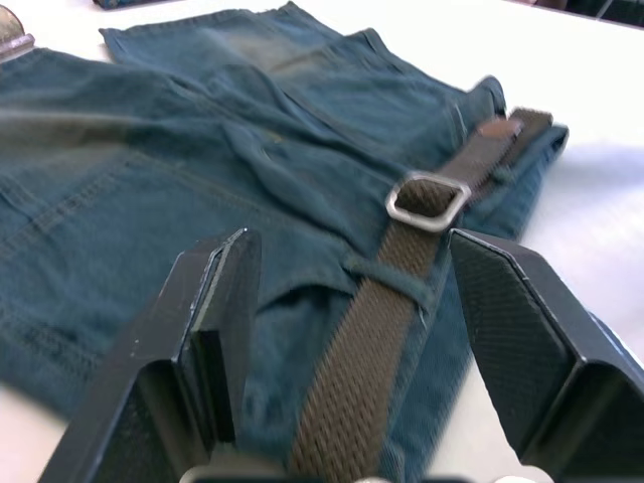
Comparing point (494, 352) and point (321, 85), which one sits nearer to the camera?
point (494, 352)

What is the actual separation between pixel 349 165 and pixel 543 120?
166 millimetres

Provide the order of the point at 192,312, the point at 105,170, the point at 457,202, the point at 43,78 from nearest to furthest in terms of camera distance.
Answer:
the point at 192,312, the point at 457,202, the point at 105,170, the point at 43,78

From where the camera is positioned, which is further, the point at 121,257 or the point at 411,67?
the point at 411,67

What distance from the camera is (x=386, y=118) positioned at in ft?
1.274

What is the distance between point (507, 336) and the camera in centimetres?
7.1

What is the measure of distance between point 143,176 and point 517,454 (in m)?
0.289

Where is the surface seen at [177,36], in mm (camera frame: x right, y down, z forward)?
(-180, -255, 490)

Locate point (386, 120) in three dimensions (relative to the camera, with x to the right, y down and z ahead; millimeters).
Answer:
(63, -118, 385)

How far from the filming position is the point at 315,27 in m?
0.552

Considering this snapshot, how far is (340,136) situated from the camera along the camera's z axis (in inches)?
13.66

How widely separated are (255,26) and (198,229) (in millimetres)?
395

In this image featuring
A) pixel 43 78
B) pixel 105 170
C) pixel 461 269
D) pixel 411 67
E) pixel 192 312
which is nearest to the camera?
pixel 192 312

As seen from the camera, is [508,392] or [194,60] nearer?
[508,392]

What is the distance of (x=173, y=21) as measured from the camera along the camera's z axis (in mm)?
523

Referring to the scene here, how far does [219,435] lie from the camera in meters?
0.070

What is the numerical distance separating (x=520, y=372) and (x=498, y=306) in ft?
0.042

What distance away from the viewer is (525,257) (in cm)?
7.2

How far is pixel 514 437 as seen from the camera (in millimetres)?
70

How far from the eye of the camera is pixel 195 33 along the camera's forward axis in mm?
500

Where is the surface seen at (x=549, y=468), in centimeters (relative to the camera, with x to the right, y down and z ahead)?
(3.8, 3.8, 6.5)

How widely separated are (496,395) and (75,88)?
434 mm

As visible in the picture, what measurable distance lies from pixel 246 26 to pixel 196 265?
54.9 cm
